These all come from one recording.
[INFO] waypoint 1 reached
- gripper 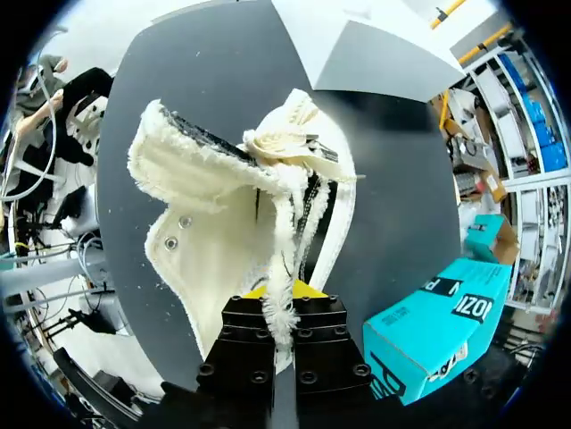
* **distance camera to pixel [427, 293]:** 24 cm
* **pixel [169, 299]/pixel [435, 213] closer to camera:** pixel [169, 299]
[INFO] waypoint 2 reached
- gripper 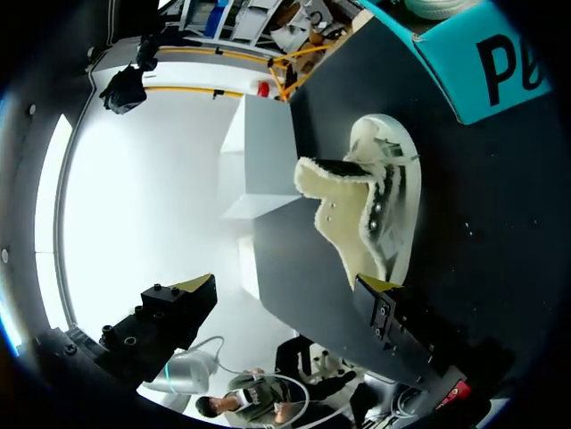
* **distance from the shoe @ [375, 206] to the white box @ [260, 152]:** 32 cm
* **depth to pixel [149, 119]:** 132 cm
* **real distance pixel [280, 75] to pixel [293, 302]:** 234 cm
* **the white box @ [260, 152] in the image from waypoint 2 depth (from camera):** 43 cm
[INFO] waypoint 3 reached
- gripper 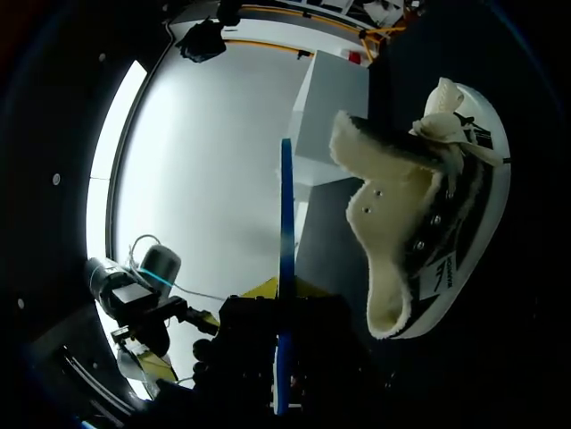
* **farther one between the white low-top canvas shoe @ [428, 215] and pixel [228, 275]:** pixel [228, 275]
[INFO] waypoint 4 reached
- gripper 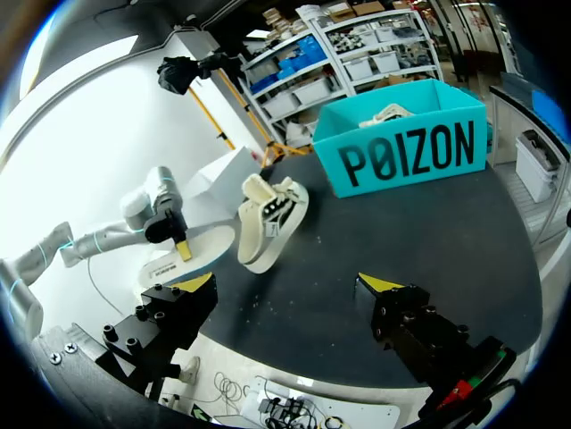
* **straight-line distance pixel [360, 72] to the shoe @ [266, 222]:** 206 cm
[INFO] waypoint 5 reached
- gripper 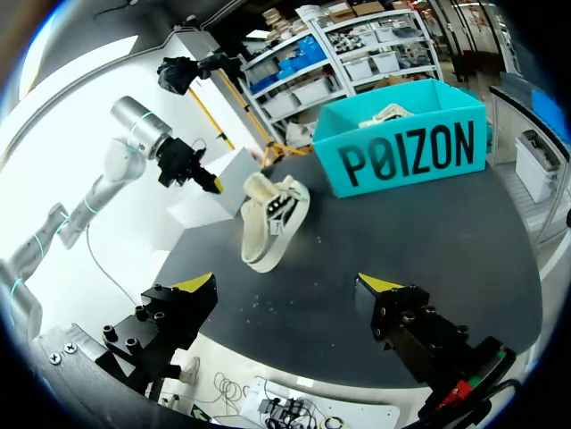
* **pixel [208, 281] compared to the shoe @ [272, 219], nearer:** pixel [208, 281]
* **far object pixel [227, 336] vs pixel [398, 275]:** pixel [227, 336]
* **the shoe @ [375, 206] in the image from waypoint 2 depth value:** 18 cm
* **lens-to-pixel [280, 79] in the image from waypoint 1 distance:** 24 cm
